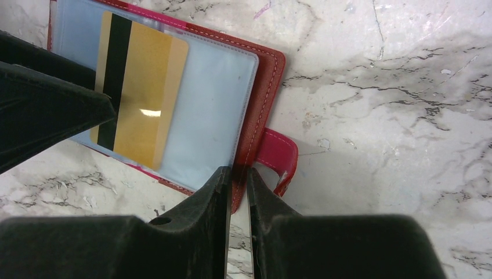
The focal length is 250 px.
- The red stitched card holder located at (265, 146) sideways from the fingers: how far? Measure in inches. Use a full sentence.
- Lining my fingers up with the red stitched card holder located at (265, 146) takes a sideways move of 0.6 in right.
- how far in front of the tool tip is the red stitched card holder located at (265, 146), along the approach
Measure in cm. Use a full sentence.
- Counting only the direction the gripper points, the red stitched card holder located at (265, 146) is ahead of the jaw tips by 0.9 cm.
